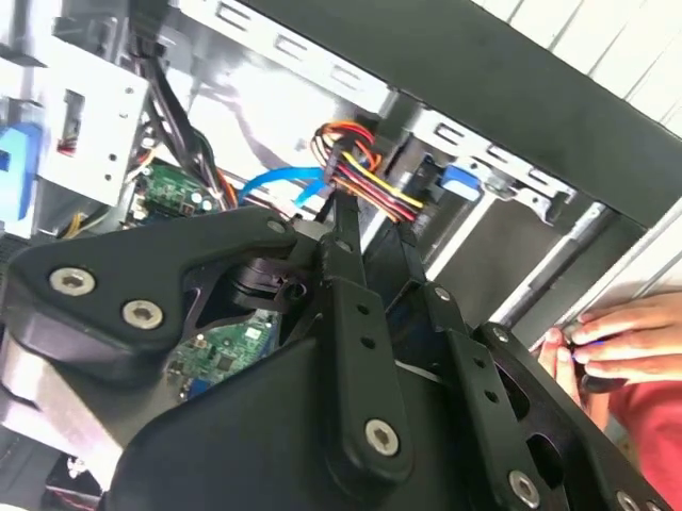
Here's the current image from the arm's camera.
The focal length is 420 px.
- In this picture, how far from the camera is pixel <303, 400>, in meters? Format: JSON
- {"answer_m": 0.071}
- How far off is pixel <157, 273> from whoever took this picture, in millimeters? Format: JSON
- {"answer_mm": 76}
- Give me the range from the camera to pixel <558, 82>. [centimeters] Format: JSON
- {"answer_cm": 15.5}
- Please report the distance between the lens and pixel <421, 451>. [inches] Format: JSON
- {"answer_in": 2.8}
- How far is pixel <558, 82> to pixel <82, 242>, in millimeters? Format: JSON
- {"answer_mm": 163}
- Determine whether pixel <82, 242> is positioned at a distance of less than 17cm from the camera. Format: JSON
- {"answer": true}
